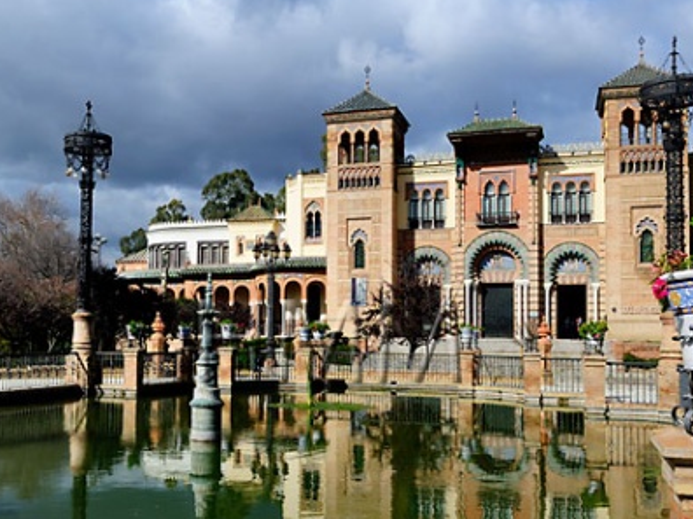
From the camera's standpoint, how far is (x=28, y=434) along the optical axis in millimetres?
13486

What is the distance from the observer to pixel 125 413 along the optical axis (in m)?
17.6

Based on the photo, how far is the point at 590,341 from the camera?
3354cm

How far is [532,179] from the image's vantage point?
4314cm

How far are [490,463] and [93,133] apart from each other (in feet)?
59.3

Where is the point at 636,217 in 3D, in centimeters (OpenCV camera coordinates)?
(1453, -207, 4089)

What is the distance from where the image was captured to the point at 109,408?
18.8m

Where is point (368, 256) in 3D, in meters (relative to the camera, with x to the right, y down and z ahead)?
(1.19, -0.18, 43.96)

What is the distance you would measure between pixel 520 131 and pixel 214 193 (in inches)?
1363

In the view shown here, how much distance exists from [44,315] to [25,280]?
257 centimetres

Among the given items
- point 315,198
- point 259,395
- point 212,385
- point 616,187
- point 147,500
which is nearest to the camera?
point 147,500

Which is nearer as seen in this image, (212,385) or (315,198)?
(212,385)

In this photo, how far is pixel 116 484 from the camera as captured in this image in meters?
9.17

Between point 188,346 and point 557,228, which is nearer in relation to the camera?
point 188,346

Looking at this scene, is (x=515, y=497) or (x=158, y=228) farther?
(x=158, y=228)

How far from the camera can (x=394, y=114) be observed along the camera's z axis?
44.4 m

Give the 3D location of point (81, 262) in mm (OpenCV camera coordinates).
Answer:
(-8646, 101, 24257)

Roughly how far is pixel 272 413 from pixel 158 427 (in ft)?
12.3

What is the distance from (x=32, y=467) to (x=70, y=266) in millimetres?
31240

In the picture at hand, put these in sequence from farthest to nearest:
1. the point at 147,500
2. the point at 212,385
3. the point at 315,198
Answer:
the point at 315,198, the point at 212,385, the point at 147,500

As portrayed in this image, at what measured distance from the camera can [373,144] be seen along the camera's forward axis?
45.1 meters

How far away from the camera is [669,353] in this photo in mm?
16550

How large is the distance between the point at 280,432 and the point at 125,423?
11.5ft
